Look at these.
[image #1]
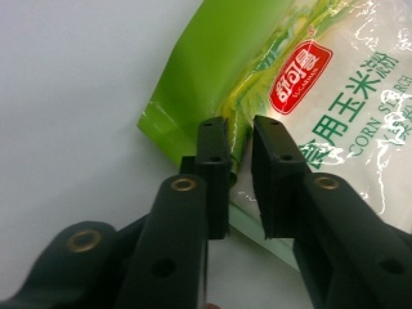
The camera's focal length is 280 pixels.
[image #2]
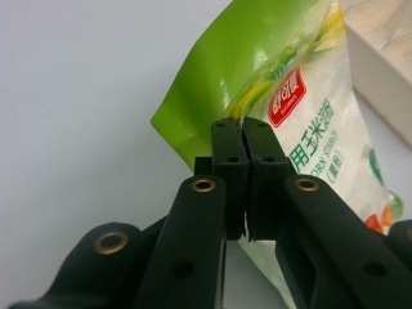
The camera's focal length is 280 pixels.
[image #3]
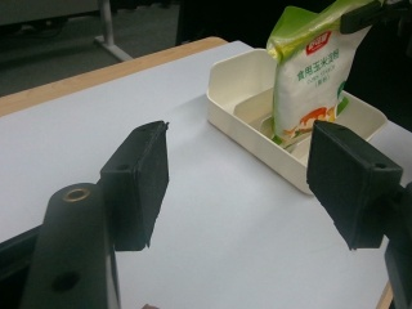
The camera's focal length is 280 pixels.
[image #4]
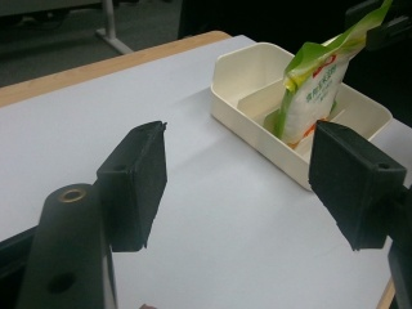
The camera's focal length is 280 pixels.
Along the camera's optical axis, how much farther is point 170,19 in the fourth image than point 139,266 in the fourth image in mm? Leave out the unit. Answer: 2023
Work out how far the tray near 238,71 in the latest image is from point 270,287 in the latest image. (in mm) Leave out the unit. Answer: 321
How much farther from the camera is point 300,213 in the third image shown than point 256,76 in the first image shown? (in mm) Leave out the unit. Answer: 248
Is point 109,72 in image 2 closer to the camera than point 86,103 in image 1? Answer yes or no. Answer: no
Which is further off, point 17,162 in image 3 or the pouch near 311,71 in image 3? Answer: point 17,162 in image 3
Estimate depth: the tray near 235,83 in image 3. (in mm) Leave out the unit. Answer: 467
